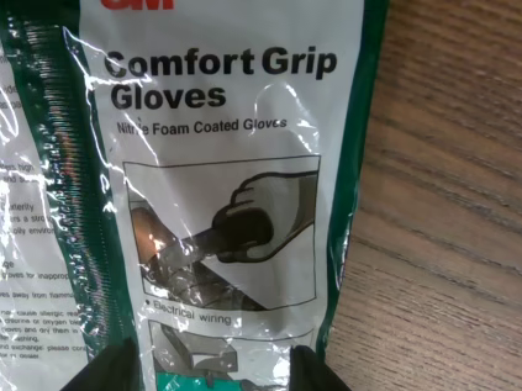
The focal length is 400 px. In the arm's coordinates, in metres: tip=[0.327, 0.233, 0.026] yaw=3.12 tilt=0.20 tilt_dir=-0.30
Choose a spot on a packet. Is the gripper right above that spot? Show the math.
Packet: pixel (128, 133)
Where the gripper would land: (215, 325)
Gap right in the picture ≈ -0.021 m
Gap up in the picture ≈ 0.052 m
Picture right, in the arm's axes = (cos(yaw), sin(yaw)) = (cos(3.12), sin(3.12)) = (-1.000, 0.022)
Picture up, in the arm's axes = (-sin(yaw), cos(yaw)) = (-0.022, -1.000)
Move = gap right × picture right + gap up × picture up = -0.021 × (-1.000, 0.022) + 0.052 × (-0.022, -1.000) = (0.020, -0.052) m
Target = tip + move = (0.327, 0.233) + (0.020, -0.052) = (0.347, 0.181) m
Distance to move = √(0.020² + (-0.052)²) = 0.056 m
Lined up (within 0.02 m)? 0.056 ≥ 0.02, so no
